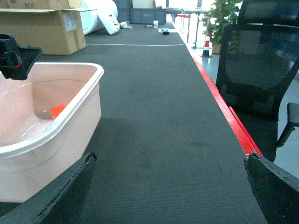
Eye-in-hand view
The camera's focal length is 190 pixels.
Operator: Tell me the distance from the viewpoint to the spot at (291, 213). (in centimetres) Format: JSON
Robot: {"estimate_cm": 7.0}
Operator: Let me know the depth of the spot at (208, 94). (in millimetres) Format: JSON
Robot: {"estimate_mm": 679}
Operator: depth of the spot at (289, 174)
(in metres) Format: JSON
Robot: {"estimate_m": 0.077}
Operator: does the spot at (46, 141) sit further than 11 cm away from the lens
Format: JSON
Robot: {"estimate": true}
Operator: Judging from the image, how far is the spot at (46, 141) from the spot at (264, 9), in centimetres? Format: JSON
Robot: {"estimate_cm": 130.7}
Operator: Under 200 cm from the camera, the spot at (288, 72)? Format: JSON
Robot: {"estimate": true}
